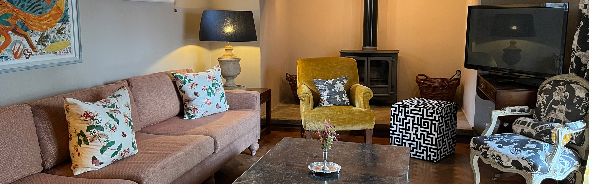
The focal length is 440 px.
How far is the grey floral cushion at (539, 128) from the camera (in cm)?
278.1
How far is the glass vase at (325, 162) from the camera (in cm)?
226.2
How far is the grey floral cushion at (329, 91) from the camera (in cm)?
377.9
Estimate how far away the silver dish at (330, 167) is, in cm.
226.4
